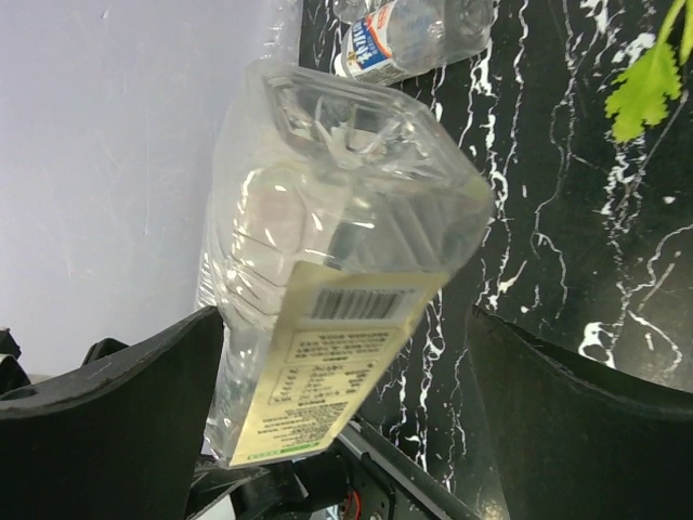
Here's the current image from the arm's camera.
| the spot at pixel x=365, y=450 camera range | 52.8 cm |
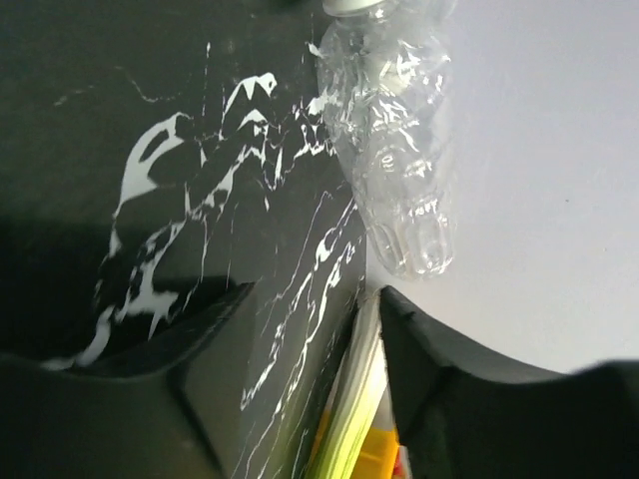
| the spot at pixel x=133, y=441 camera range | 6.0 cm |
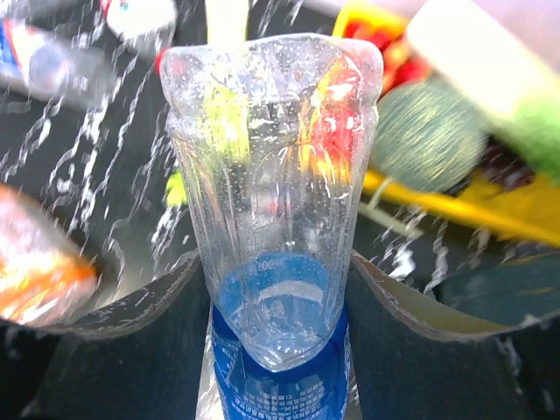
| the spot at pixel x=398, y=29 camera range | 46.5 cm |
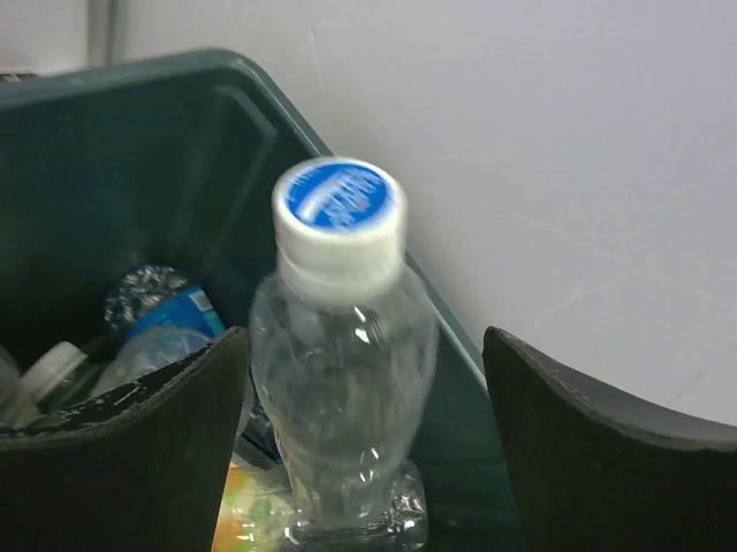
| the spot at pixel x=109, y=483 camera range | 6.9 cm |
